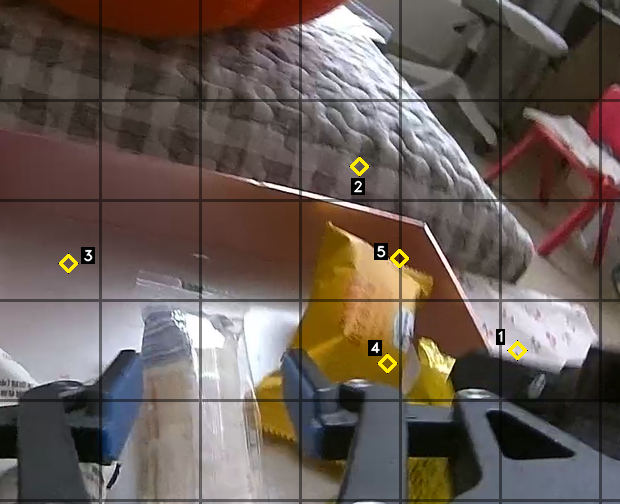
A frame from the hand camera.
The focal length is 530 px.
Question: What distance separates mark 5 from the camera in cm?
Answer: 31.7cm

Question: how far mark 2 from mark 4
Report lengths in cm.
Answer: 16.1cm

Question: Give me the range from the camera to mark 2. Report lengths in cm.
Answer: 34.6cm

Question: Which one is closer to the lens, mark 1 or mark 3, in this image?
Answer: mark 3

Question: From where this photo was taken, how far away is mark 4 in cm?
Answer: 22.1cm

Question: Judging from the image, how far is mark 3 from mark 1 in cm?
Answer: 29.6cm

